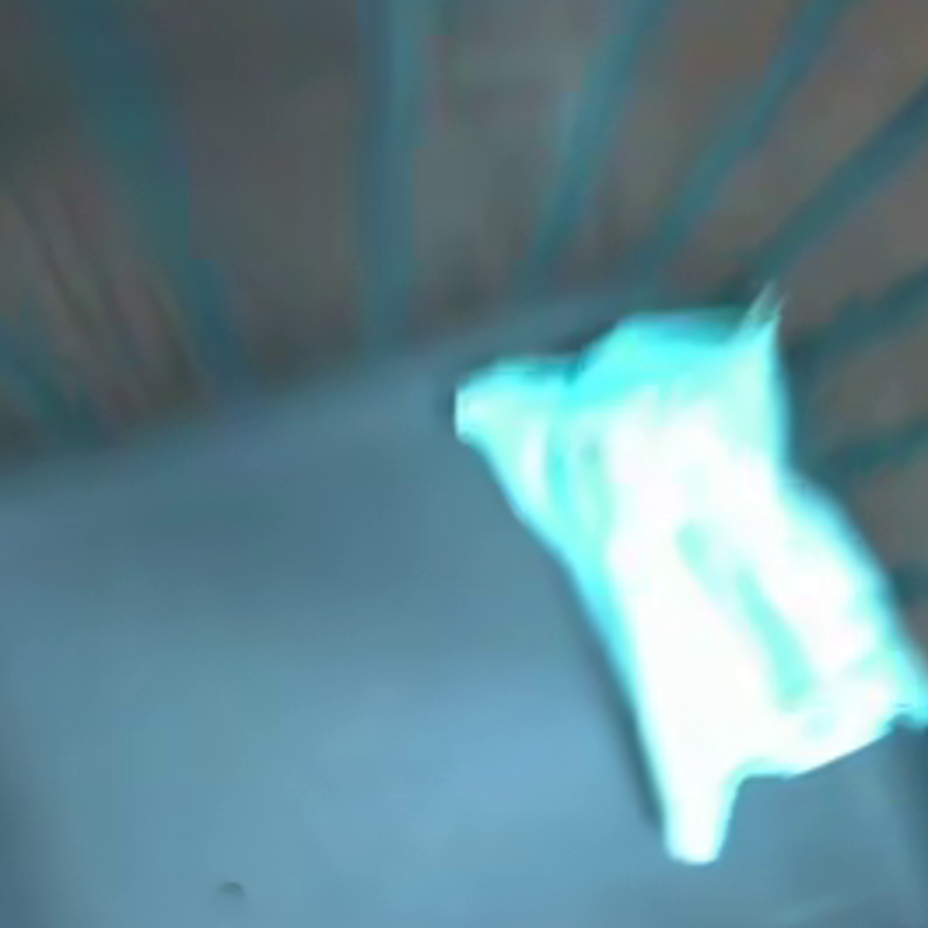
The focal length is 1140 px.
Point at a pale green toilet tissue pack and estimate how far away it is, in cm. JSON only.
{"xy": [632, 435], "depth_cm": 27.2}
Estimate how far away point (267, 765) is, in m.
0.27
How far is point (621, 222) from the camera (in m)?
0.24
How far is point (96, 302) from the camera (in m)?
0.20
